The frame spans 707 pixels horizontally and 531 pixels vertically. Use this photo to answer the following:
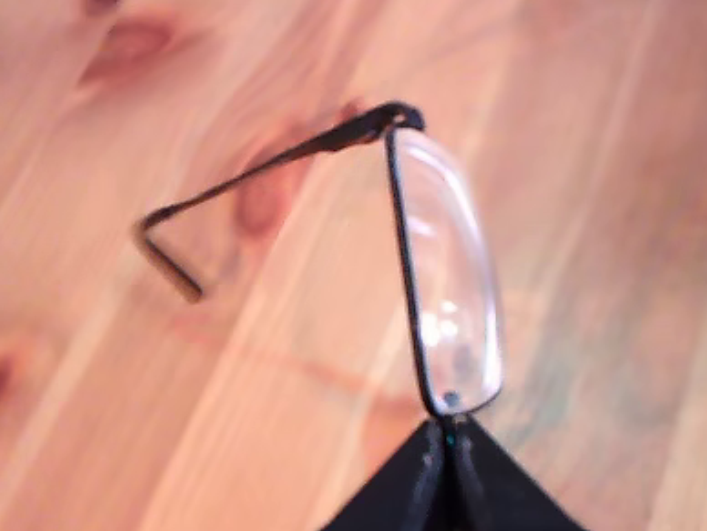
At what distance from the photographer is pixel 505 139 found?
286 mm

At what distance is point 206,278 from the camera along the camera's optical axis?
279 mm

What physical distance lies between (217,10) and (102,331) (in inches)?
5.08

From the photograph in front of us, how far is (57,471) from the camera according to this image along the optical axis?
0.860 feet

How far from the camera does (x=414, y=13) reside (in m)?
0.309

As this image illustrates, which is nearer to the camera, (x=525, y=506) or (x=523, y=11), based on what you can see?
(x=525, y=506)

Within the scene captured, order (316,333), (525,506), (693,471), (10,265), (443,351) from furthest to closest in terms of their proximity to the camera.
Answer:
(10,265) → (316,333) → (693,471) → (443,351) → (525,506)

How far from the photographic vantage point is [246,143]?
11.66 inches

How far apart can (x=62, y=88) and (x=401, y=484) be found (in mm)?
253

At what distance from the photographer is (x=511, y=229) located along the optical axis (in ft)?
0.897

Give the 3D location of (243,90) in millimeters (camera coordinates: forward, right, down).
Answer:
(305, -40, -64)

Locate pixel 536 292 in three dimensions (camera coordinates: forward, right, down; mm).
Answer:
(264, 60, 9)

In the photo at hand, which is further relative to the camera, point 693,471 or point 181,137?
point 181,137

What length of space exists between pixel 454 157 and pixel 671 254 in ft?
0.262

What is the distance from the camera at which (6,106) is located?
0.313 meters

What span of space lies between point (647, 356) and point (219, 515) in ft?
0.459

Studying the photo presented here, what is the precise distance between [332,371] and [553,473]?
75 mm

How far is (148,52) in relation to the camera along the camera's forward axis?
12.41 inches

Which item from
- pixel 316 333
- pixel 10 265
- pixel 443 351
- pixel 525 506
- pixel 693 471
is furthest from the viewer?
pixel 10 265

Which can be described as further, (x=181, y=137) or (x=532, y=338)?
(x=181, y=137)

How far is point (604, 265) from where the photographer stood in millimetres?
265

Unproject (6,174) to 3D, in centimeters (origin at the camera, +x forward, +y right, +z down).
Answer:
(30.2, -12.1, -3.2)

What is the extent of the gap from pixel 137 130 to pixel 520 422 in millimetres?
169
